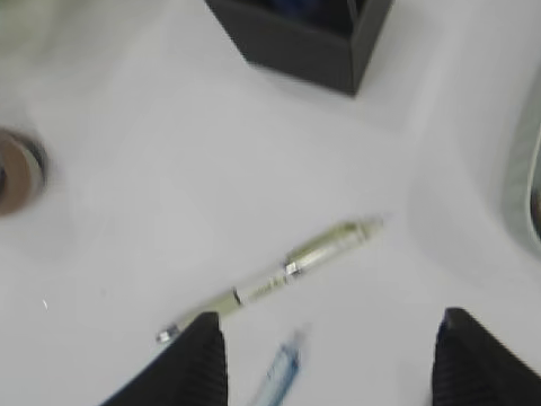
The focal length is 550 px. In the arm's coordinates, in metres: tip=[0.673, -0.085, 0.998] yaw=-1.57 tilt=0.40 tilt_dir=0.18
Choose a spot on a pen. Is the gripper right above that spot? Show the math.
Pen: at (345, 236)
Where the gripper would land: (345, 240)
Gap right in the picture ~ 0.000 m
Gap up in the picture ~ 0.003 m
Picture right, in the arm's axes = (cos(yaw), sin(yaw)) = (cos(-1.57), sin(-1.57)) = (0.001, -1.000)
Picture up, in the arm's axes = (-sin(yaw), cos(yaw)) = (1.000, 0.001)
Move = gap right * picture right + gap up * picture up = 0.000 * (0.001, -1.000) + 0.003 * (1.000, 0.001) = (0.003, 0.000) m
New position = tip + move = (0.673, -0.085) + (0.003, 0.000) = (0.676, -0.085) m
Length of the move = sqrt(0.003**2 + 0.000**2) = 0.003 m
Lined up (within 0.02 m)? 0.003 < 0.02, so yes
